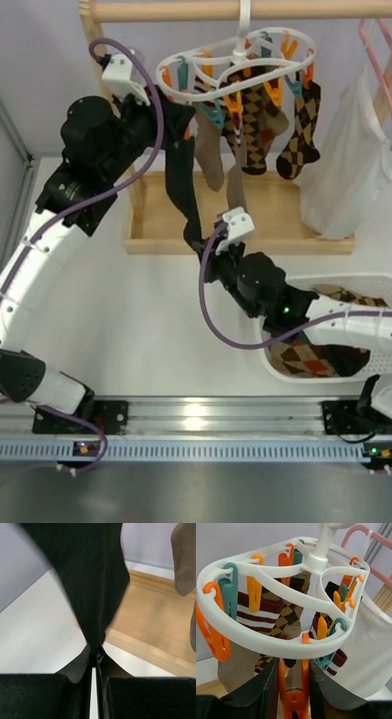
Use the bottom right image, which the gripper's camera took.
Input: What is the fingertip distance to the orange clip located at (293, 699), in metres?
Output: 0.029 metres
